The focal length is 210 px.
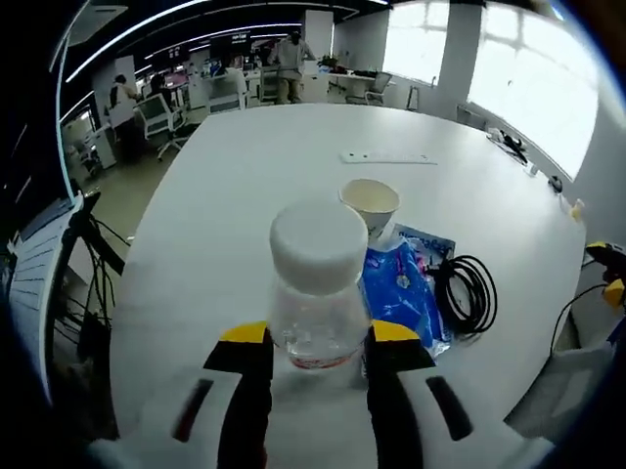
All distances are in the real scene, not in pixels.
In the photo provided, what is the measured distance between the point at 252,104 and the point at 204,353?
309.4 centimetres

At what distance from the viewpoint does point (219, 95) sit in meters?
1.810

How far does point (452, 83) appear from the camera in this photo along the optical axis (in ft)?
6.291

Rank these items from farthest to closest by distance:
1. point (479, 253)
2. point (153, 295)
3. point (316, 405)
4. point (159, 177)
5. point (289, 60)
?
1. point (289, 60)
2. point (159, 177)
3. point (479, 253)
4. point (153, 295)
5. point (316, 405)

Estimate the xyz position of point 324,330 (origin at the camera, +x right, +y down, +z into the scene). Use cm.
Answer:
(0.2, 4.0, 7.8)

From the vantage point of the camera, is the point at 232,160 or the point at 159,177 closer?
the point at 232,160

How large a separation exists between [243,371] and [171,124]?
2749 mm

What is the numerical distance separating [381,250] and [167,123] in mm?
2736

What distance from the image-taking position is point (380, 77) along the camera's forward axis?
2.433m

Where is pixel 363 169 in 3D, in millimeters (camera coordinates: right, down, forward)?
(96, -138, 430)

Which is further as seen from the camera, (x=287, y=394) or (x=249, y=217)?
(x=249, y=217)

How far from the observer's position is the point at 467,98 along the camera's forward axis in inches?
70.55

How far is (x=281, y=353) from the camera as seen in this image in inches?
7.35

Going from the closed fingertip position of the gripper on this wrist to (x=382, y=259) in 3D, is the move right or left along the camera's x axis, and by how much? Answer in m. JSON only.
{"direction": "right", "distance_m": 0.079}

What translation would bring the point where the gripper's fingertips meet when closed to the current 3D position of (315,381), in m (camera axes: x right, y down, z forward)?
(-0.001, 0.100, 0.044)

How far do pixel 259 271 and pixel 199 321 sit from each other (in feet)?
0.340

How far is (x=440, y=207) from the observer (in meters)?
0.361

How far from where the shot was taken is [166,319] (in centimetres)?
19.2

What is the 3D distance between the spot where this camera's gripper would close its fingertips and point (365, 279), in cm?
11.3

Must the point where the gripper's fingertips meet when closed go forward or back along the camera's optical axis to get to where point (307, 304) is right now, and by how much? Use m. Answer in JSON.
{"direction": "back", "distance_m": 0.052}

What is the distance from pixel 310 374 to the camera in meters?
0.173

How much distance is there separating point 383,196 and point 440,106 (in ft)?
5.799

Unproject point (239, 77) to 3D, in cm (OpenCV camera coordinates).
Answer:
(-90.6, -175.4, 171.4)

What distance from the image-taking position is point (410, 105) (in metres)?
2.616

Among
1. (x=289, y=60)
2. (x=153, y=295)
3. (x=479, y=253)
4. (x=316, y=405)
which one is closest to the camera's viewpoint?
(x=316, y=405)

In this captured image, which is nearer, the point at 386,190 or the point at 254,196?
the point at 386,190

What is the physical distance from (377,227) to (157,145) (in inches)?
119.64
